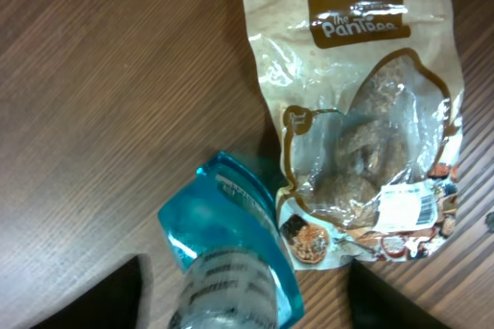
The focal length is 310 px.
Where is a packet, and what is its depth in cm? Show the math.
Location: (353, 40)
Opposite edges: (276, 128), (459, 105)
Span in the image = √((459 − 276)² + (128 − 105)²) = 184 px
Physical span ≈ 13.1 cm
Depth = focal length × physical span / span in the image = 310 × 13.1 / 184 = 22.1 cm
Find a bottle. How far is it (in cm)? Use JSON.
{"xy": [216, 218], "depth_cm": 12.0}
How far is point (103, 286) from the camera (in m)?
0.07
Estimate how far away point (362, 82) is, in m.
0.21
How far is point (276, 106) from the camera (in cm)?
23.8
